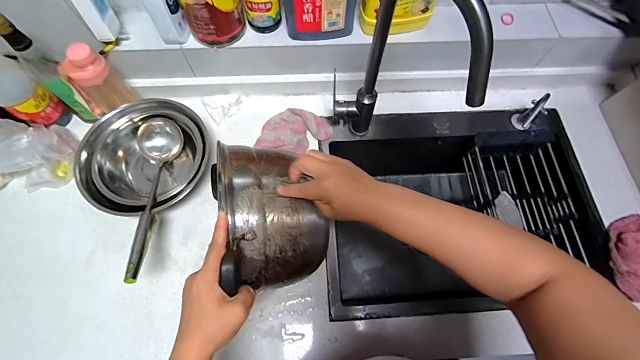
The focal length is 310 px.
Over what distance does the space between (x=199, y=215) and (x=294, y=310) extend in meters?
0.269

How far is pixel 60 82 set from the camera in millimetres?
591

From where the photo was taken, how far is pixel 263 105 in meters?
0.748

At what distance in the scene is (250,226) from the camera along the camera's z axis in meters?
0.390

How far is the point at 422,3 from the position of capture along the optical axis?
59.7 centimetres

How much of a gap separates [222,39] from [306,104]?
0.233m

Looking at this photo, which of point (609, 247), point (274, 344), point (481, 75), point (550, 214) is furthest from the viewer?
point (550, 214)

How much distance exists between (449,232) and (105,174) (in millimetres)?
617

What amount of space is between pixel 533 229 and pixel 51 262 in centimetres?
101.6

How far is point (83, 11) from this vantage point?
1.782ft

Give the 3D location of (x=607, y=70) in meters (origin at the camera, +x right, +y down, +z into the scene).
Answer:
(0.652, -0.247, 0.703)

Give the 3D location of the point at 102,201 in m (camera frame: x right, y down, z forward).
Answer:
(-0.397, 0.040, 0.566)

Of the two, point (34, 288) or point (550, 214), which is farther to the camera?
point (550, 214)

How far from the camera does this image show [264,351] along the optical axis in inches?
21.58

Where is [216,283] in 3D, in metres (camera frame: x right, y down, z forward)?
(-0.110, 0.110, 0.329)

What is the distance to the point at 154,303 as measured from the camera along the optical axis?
575 millimetres

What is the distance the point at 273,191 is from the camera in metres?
0.415

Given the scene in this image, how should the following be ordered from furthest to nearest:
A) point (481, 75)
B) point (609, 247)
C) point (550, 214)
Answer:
point (550, 214)
point (609, 247)
point (481, 75)

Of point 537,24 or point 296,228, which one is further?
point 537,24

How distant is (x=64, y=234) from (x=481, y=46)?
783mm

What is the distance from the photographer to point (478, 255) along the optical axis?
1.090 feet

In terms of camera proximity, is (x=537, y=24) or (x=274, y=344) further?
(x=537, y=24)

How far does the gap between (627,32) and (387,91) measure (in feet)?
1.592
